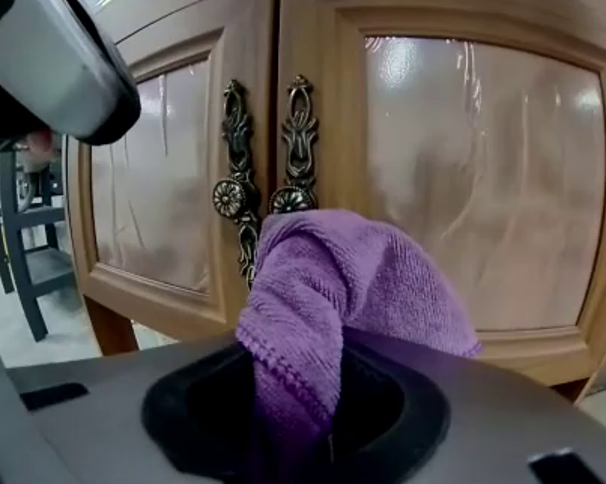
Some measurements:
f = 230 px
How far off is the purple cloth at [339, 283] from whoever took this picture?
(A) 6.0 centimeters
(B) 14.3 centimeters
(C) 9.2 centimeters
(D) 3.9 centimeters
C
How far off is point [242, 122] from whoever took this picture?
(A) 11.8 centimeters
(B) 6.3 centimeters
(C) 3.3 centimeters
A
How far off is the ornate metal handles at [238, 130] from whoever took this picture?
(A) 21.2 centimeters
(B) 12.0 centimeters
B
